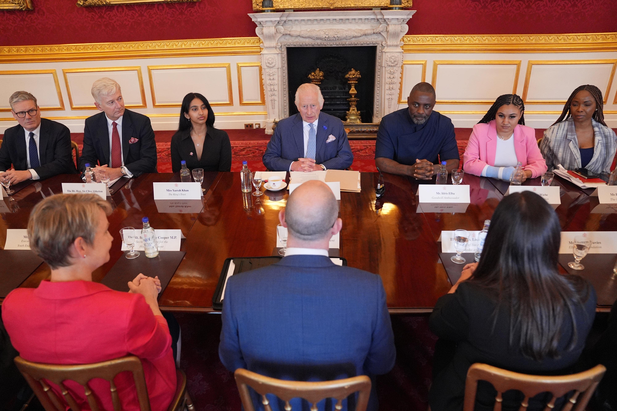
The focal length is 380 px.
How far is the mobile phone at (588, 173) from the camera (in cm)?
246.5
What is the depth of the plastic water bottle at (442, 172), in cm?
240.8
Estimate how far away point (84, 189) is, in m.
2.211
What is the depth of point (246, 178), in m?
2.301
